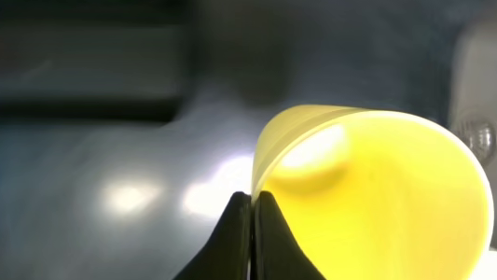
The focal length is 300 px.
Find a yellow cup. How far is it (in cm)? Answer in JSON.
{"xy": [374, 178], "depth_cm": 14.4}
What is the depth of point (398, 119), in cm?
11.0
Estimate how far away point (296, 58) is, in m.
0.28
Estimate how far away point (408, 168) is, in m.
0.12
